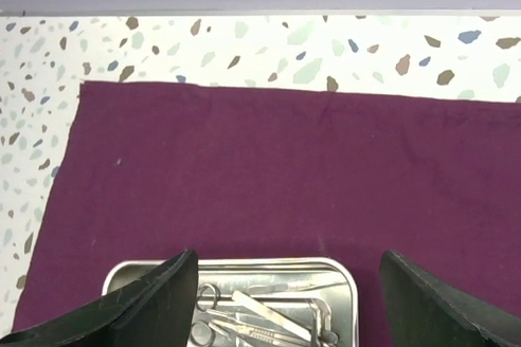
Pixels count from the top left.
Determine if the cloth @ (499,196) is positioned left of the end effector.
no
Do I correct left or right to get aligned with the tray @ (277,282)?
left
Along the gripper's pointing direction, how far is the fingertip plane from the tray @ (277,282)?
10.9 cm
